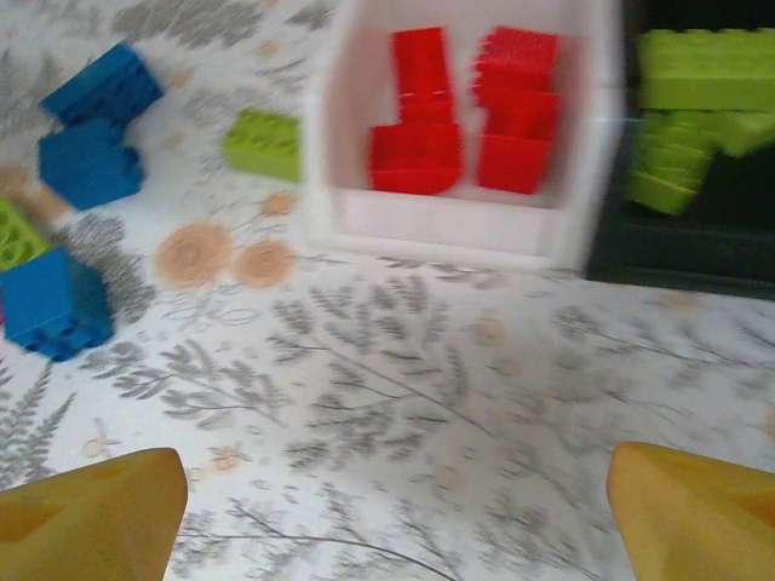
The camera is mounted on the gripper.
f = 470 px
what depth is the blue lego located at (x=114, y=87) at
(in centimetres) about 28.4 centimetres
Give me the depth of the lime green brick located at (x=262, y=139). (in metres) about 0.257 metres
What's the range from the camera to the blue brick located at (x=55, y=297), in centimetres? about 21.4 centimetres
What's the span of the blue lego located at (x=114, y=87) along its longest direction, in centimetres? about 5.9 centimetres
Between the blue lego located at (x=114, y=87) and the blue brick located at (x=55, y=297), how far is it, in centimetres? about 14.4 centimetres
